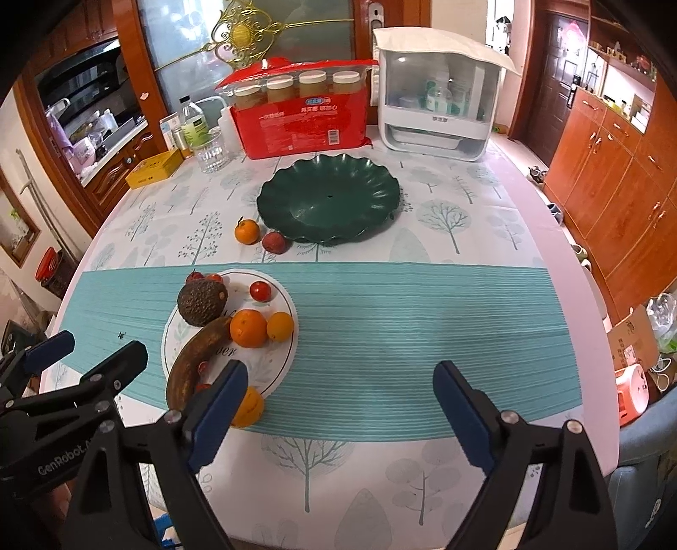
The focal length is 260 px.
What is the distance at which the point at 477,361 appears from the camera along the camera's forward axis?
271mm

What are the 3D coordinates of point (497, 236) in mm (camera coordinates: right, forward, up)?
(269, 374, 93)

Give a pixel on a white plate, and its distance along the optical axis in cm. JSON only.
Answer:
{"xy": [279, 360], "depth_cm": 28.9}

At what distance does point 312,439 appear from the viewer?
23.9 centimetres

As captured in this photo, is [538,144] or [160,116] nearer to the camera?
[160,116]

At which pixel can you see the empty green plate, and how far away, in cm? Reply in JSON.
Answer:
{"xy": [330, 199], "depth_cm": 42.5}

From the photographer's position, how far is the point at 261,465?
0.732ft

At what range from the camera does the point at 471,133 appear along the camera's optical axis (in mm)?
423

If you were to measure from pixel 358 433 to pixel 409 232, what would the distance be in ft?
0.96

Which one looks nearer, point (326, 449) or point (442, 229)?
point (326, 449)

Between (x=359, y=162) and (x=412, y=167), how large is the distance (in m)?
0.12

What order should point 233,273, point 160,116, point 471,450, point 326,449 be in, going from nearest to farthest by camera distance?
point 471,450
point 326,449
point 233,273
point 160,116

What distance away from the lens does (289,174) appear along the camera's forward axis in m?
0.46

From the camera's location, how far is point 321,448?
0.767 ft

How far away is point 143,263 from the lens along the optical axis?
39.1 centimetres

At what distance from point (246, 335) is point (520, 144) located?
3.44 m

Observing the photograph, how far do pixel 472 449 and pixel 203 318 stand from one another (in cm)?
30.2

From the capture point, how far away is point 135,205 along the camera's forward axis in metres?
0.52

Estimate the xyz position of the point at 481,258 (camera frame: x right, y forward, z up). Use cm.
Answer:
(21.6, 35.1, 5.0)
